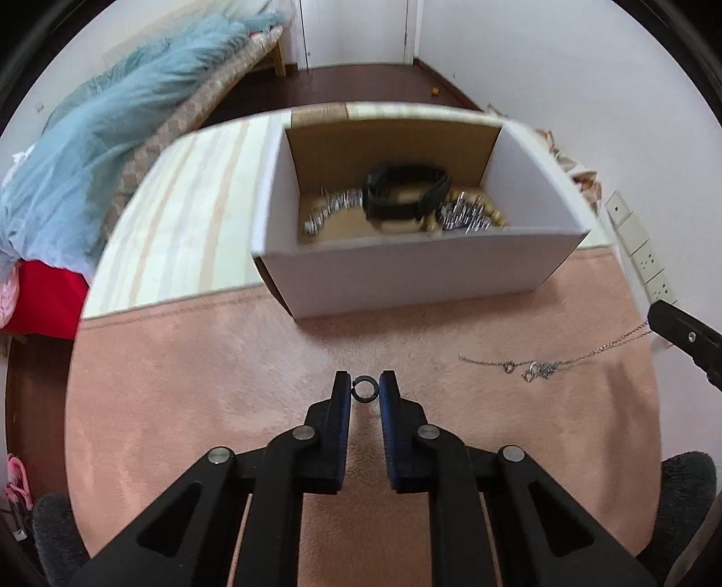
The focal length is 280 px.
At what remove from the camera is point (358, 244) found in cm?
11.1

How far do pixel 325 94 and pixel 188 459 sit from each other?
1.761 m

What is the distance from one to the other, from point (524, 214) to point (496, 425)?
5.95 inches

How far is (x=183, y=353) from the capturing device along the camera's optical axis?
0.163m

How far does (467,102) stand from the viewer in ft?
3.753

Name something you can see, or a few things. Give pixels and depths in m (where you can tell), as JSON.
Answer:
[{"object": "small black ring", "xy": [364, 389]}, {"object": "black band", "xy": [406, 193]}, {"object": "striped sheet", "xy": [180, 216], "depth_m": 0.221}, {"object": "thin chain necklace", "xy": [536, 365]}, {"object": "pink blanket", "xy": [189, 370], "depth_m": 0.158}]

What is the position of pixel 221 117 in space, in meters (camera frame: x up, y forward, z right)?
(1.126, 1.207, -0.843)

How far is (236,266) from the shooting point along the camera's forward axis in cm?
19.3

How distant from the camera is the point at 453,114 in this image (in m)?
0.305

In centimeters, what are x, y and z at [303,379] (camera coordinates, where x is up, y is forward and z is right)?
(-4.3, 15.7, -3.5)

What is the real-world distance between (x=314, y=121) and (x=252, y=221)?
9.7 centimetres

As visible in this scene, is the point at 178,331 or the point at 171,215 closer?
the point at 178,331

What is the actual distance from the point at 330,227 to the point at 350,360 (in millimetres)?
102

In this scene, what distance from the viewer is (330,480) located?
0.200ft

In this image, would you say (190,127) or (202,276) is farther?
(190,127)

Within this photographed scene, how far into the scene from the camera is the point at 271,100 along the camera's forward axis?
4.155ft

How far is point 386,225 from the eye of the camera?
204 mm

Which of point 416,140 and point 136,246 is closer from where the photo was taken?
point 416,140
